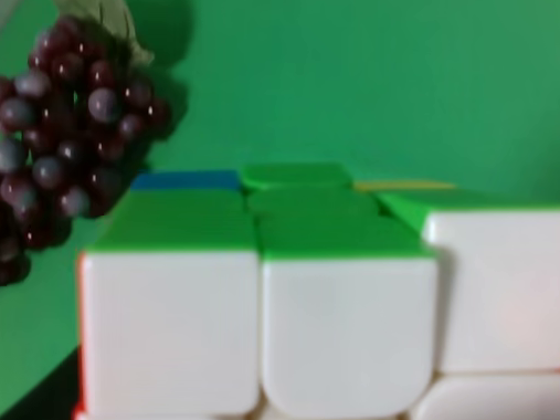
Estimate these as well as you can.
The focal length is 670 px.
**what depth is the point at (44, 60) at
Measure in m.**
roughly 0.368 m

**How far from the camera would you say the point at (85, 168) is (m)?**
roughly 0.373 m

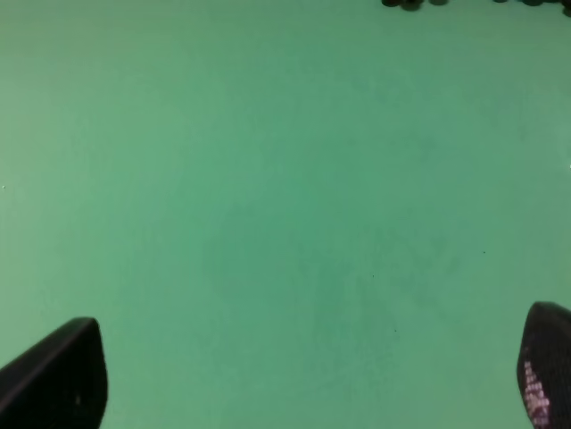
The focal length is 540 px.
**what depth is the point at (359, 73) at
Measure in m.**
roughly 0.487 m

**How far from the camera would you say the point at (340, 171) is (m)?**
roughly 0.430 m

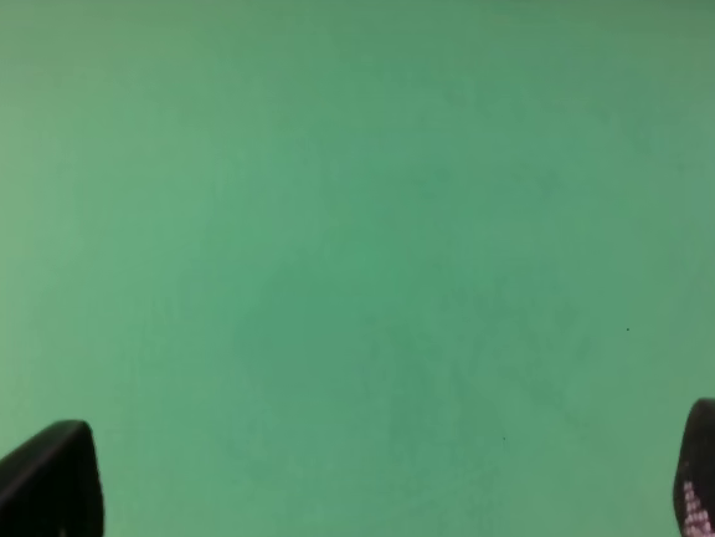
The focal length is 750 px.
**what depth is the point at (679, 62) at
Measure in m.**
roughly 0.491 m

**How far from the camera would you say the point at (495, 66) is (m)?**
roughly 0.495 m

